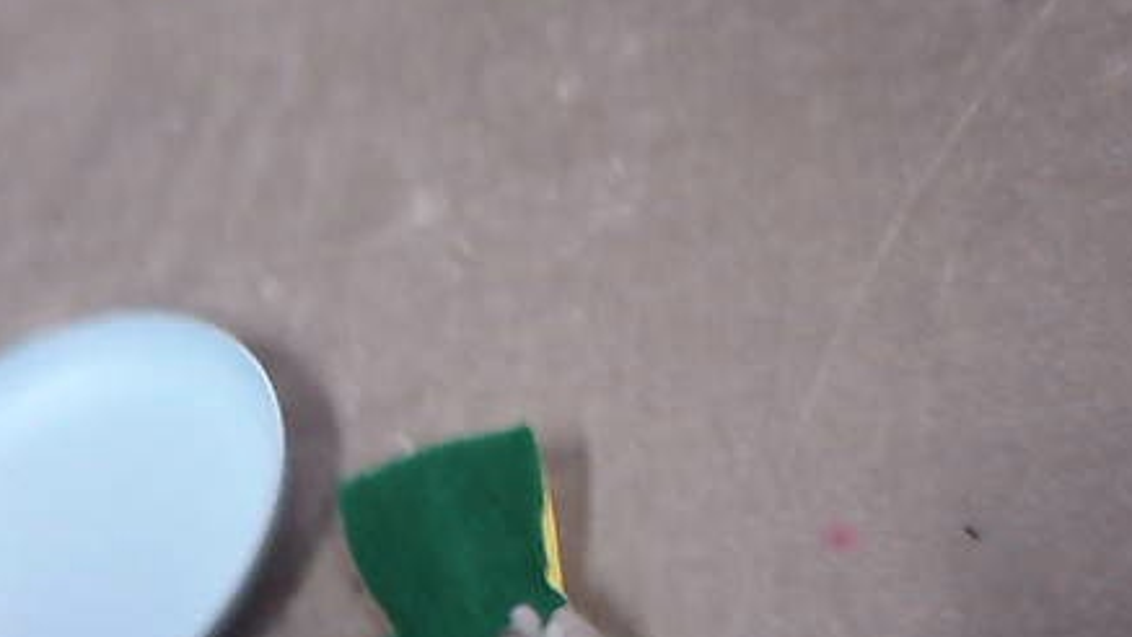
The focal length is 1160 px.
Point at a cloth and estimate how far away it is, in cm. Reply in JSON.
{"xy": [452, 568], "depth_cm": 34.5}
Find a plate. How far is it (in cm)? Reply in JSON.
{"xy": [29, 547], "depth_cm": 44.3}
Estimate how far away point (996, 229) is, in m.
0.40
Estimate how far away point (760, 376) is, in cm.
39.6
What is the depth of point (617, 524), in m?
0.38
